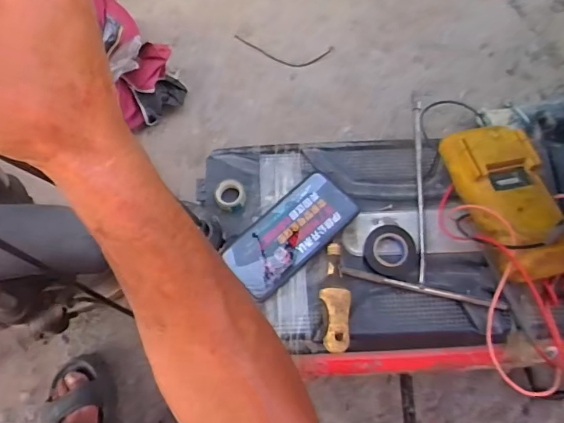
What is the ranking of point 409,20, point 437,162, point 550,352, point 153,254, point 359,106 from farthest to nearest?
point 409,20
point 359,106
point 437,162
point 550,352
point 153,254

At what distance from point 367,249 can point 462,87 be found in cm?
69.2

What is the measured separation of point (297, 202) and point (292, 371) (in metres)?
0.279

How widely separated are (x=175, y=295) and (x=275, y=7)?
110.3 centimetres

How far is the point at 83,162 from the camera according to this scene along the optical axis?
0.638ft

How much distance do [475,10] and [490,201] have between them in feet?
2.846

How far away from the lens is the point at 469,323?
50.0 cm

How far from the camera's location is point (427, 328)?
1.693 feet

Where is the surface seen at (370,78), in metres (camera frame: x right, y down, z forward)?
(0.203, -0.306, 1.048)

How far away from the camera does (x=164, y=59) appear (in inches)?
38.49

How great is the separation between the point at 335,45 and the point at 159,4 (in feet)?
1.592

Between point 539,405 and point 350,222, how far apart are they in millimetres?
546

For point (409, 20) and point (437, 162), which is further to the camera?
point (409, 20)

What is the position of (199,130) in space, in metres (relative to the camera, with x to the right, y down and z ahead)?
(-0.191, -0.187, 1.058)

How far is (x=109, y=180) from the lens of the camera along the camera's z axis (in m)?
0.201

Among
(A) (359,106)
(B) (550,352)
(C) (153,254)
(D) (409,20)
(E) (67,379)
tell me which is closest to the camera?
(C) (153,254)

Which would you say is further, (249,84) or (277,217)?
(249,84)

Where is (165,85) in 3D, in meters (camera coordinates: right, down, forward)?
(-0.265, -0.287, 1.041)

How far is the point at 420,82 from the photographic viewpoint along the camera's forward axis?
1.057 meters

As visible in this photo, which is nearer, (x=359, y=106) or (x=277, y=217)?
(x=277, y=217)

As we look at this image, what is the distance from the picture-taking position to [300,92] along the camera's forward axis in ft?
3.513

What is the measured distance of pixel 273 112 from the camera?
3.447ft

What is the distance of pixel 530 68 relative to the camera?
1.099m
